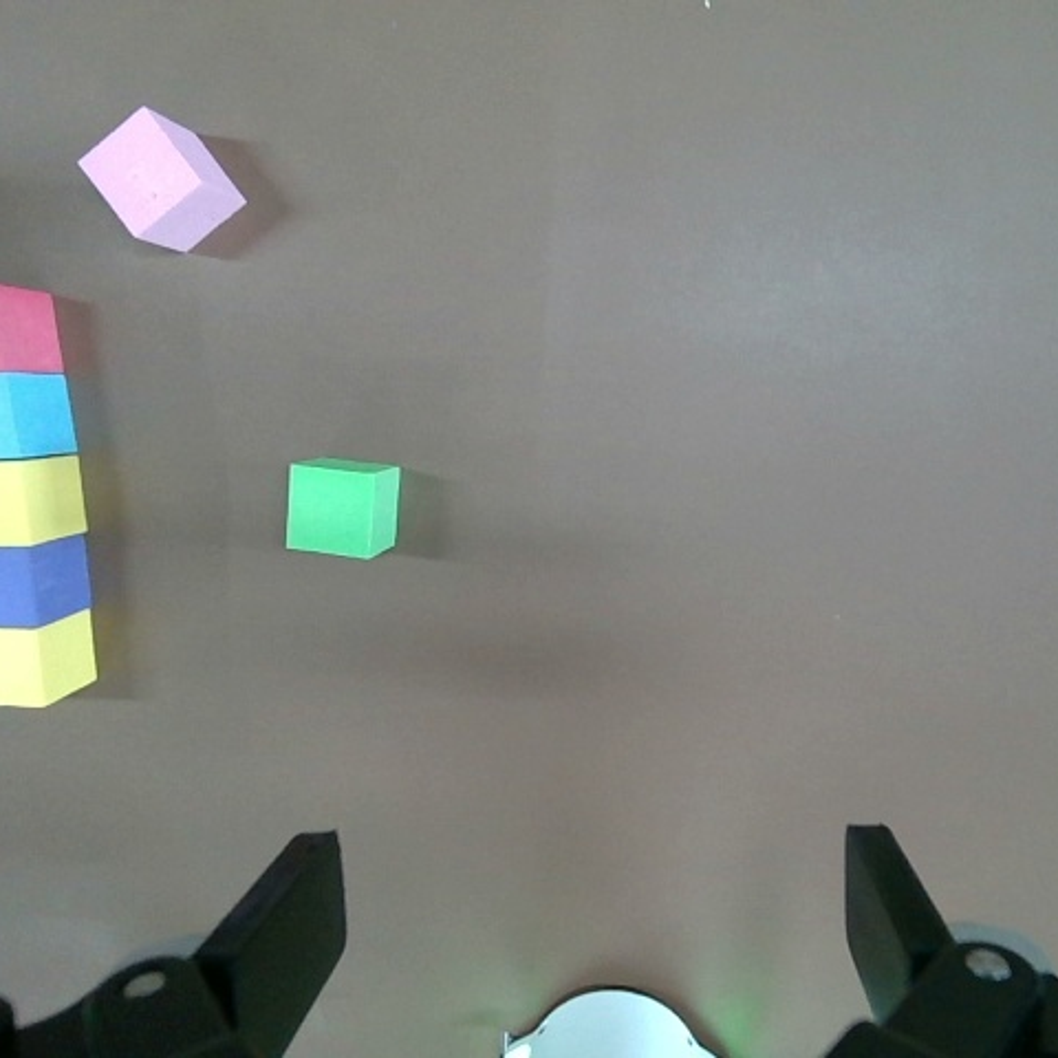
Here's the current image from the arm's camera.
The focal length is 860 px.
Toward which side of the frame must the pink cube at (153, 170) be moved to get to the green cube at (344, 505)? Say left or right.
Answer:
Right
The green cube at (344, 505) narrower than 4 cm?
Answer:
Nope
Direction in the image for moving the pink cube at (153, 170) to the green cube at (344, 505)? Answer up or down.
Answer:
Down
